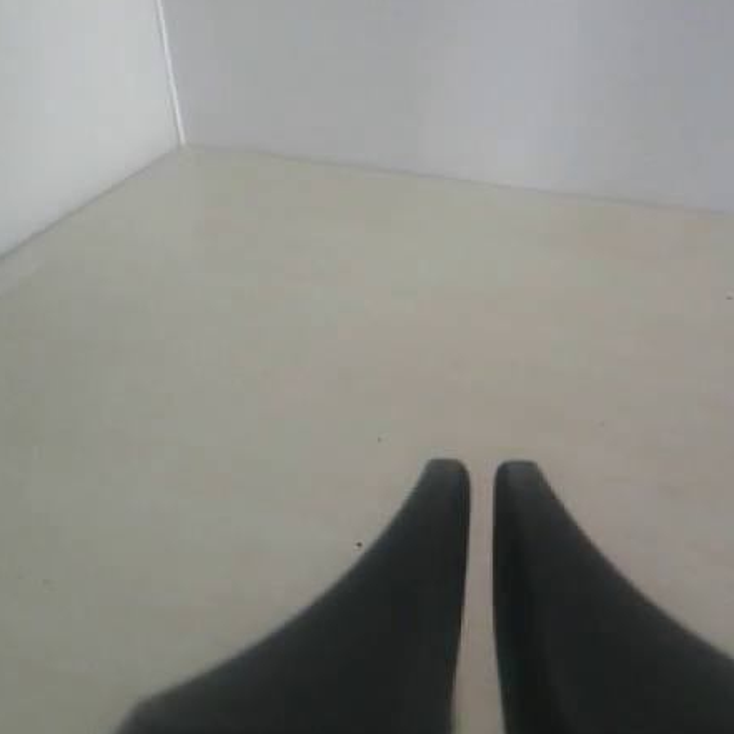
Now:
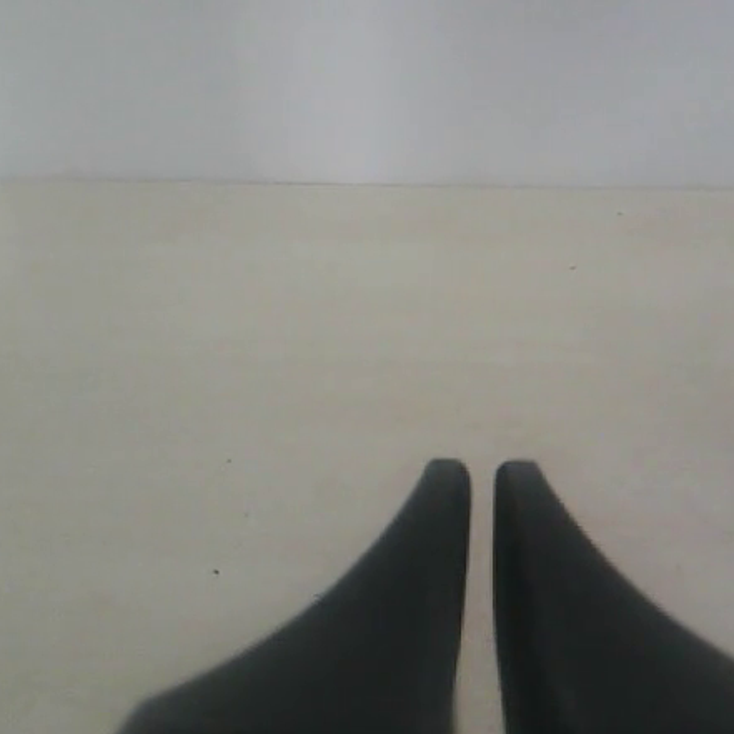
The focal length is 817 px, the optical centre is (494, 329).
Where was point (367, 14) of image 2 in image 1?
[553, 22]
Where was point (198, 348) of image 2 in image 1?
[355, 327]
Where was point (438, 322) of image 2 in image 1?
[585, 333]
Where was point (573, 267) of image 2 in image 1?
[727, 296]
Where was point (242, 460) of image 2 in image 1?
[387, 440]
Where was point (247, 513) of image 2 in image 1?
[388, 492]
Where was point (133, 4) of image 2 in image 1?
out of view
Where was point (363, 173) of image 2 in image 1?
[523, 177]
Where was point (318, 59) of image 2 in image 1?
[499, 61]
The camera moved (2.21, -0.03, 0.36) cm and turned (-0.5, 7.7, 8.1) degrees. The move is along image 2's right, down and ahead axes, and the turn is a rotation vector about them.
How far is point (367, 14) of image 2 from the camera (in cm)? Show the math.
Same point in image 1: (553, 22)
Lens distortion: small
With the camera's turn undone = (553, 22) rotated by (0.5, -7.7, -8.1) degrees = (399, 15)
Disparity in x = 399 − 367 = 32 px
Pixels from centre = 399 − 494 = -95 px
Depth = (focal length × move right − pixels from centre × move ahead) ÷ disparity = (817 × 2.21 − (-95) × 0.36) ÷ 32 = (1805.57 − (-34.2)) ÷ 32 = 1839.77 ÷ 32 = 57.5 cm
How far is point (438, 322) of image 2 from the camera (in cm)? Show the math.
Same point in image 1: (585, 333)
Lens distortion: small
With the camera's turn undone = (585, 333) rotated by (0.5, -7.7, -8.1) degrees = (474, 321)
Disparity in x = 474 − 438 = 36 px
Pixels from centre = 474 − 494 = -20 px
Depth = (focal length × move right − pixels from centre × move ahead) ÷ disparity = (817 × 2.21 − (-20) × 0.36) ÷ 36 = (1805.57 − (-7.2)) ÷ 36 = 1812.77 ÷ 36 = 50.4 cm
